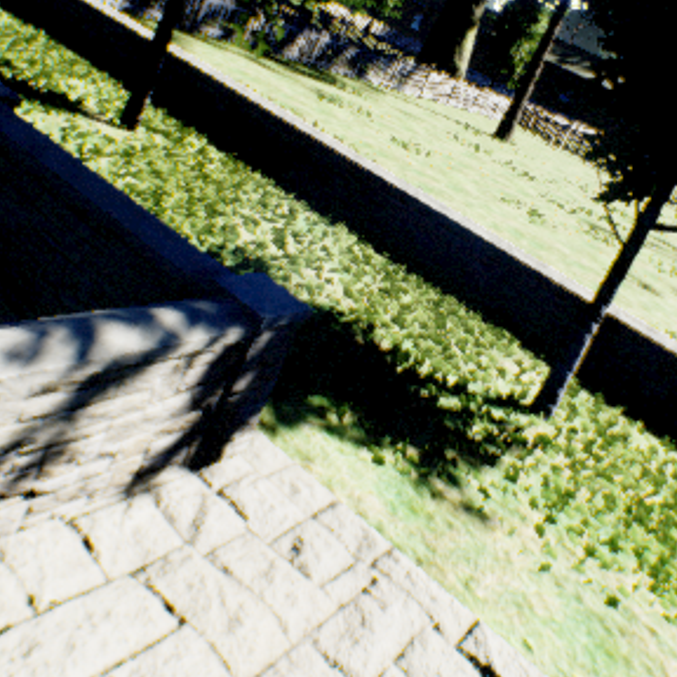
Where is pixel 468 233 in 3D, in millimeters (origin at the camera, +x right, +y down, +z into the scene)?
(1691, -1366, 9460)

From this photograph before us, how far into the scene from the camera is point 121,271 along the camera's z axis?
16.6 ft

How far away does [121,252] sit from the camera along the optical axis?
5034 millimetres

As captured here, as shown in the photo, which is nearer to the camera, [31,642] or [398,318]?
[31,642]

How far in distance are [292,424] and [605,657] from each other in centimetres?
247

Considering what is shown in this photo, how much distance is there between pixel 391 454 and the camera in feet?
18.8

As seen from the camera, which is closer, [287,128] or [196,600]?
[196,600]

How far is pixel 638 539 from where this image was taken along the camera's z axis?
587cm

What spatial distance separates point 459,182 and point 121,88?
782 centimetres

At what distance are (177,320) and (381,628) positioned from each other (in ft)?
6.29

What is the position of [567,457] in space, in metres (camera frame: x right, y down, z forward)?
(2.06, 1.02, 6.74)

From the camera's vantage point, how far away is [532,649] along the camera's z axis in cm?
452

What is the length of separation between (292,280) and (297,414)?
2.40 meters

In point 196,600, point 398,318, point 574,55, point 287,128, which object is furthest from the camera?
point 574,55

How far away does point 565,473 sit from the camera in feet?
21.2

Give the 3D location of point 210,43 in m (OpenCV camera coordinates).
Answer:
(-3.41, -7.96, 19.82)

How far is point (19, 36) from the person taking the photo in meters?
11.9

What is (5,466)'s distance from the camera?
3.64 meters

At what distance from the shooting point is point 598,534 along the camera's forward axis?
572 cm

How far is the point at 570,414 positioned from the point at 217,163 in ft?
18.7

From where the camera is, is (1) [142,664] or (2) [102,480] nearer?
(1) [142,664]

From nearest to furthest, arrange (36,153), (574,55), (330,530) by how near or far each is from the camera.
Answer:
(330,530) → (36,153) → (574,55)

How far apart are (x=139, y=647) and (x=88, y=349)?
1.29 meters
